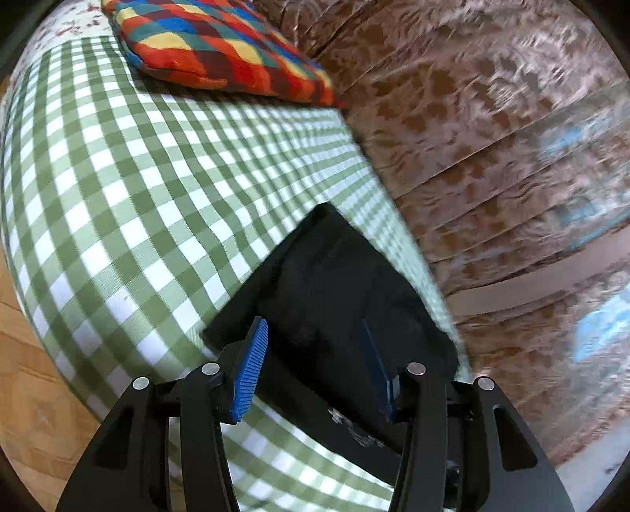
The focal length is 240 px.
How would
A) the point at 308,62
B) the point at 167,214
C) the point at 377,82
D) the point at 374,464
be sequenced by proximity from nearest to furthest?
the point at 167,214
the point at 374,464
the point at 308,62
the point at 377,82

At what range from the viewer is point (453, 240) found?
1.595 ft

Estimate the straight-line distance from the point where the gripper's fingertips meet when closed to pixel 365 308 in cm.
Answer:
11.2

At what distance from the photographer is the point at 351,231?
0.906ft

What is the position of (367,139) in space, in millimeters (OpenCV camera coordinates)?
(115, -272, 475)

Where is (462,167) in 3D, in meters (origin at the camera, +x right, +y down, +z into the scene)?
(0.301, -0.196, 0.402)

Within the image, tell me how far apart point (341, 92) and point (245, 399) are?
591 millimetres

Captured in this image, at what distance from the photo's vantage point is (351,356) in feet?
0.595

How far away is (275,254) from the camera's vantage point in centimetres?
19.8

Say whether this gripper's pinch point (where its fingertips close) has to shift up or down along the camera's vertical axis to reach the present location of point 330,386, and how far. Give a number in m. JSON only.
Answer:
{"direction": "down", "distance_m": 0.055}

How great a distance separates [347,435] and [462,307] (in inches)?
21.84

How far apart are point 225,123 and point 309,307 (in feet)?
0.665

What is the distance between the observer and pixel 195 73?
0.150m

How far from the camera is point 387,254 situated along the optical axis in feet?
1.260

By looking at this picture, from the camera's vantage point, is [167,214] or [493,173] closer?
[167,214]

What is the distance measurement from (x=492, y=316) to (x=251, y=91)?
0.727 m

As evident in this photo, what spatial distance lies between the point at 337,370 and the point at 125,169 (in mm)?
204

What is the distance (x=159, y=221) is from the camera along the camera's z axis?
0.406 feet

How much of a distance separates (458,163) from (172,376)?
542 millimetres

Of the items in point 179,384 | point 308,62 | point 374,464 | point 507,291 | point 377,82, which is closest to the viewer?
point 179,384

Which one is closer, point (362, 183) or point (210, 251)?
point (210, 251)

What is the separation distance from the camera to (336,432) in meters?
0.156

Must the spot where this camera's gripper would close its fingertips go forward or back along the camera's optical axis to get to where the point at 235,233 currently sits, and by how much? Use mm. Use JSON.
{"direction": "forward", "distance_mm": 41}

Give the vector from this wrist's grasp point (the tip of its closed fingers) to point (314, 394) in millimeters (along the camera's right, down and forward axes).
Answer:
(-1, 59, 27)

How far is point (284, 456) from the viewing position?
4.98 inches

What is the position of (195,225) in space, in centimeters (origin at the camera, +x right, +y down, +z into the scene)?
(-7.9, -2.5, 14.5)

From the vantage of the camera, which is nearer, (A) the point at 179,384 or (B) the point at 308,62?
(A) the point at 179,384
